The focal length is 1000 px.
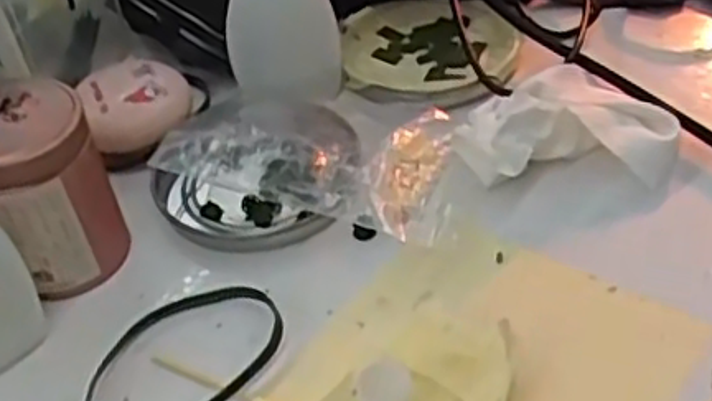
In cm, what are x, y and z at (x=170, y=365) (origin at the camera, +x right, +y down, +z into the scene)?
(-6.0, 5.4, 33.9)

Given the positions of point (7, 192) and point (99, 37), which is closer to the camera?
point (7, 192)

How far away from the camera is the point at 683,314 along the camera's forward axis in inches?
12.91

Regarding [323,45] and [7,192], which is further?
[323,45]

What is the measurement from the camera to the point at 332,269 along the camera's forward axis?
356 mm

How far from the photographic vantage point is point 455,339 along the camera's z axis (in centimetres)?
28.9

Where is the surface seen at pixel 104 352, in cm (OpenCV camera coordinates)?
(-8.3, 5.1, 34.7)

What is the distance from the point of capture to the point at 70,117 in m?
0.34

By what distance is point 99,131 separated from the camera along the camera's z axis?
0.41 m

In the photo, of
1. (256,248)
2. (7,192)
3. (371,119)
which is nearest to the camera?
(7,192)

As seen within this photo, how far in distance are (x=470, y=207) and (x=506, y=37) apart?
0.10 m

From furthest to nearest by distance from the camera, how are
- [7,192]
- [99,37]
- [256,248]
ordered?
[99,37], [256,248], [7,192]

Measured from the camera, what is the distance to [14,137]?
13.03 inches

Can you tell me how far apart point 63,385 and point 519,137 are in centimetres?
17.8

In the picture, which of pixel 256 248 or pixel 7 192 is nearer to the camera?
pixel 7 192

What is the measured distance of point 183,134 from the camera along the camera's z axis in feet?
1.27

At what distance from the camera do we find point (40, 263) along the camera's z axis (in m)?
0.35

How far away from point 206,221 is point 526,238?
0.12 meters

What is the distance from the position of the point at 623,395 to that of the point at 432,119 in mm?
143

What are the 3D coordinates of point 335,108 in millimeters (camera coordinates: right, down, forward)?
(-8, -38, 411)

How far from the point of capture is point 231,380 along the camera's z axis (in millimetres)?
329

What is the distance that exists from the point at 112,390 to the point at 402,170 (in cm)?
12.8

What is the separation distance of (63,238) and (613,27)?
0.853 ft
